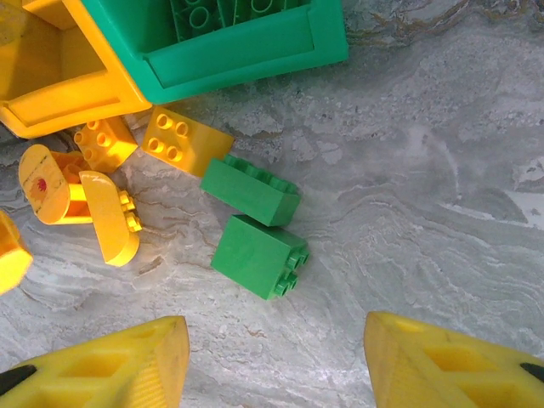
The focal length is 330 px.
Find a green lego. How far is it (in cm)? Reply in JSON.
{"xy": [261, 257], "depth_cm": 17.3}
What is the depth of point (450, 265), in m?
0.17
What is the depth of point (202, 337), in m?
0.22
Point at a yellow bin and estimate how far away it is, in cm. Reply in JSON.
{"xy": [40, 42], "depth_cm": 25.5}
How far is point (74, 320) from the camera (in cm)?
26.5
